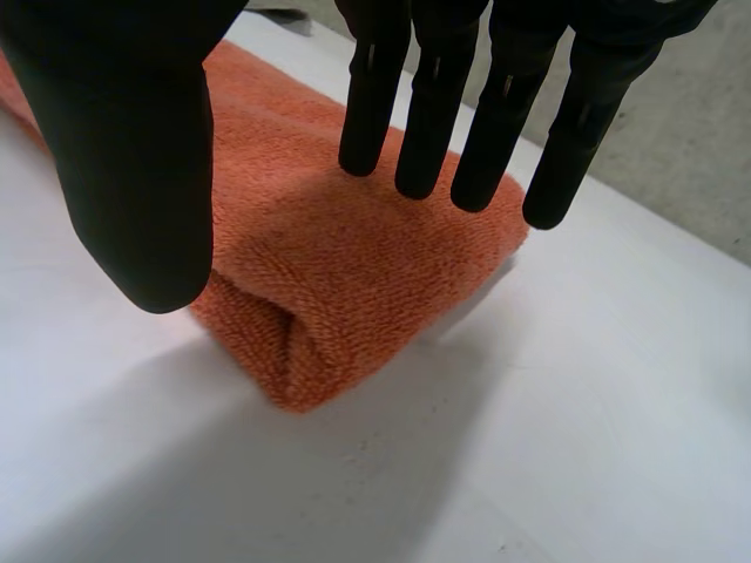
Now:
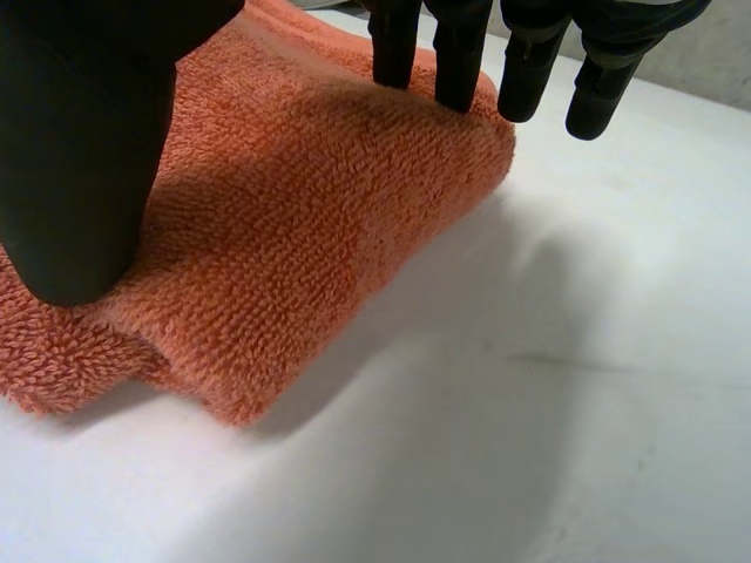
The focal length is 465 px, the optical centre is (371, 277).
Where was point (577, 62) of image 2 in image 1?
[471, 109]
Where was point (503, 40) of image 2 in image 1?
[412, 76]
